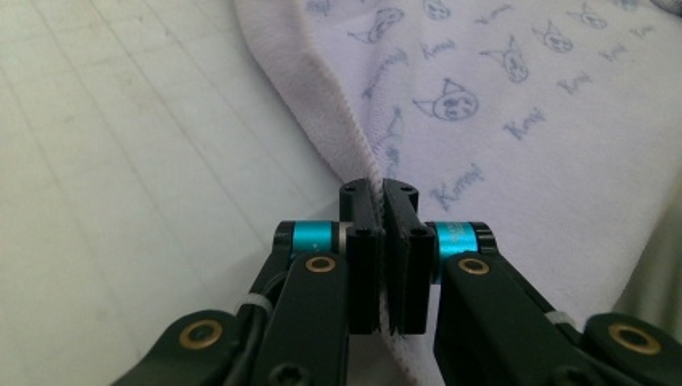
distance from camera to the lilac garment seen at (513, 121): 173 mm
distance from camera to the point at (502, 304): 60 mm
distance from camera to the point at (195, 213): 108 mm
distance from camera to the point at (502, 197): 141 mm
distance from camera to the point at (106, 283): 92 mm
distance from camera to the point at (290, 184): 121 mm
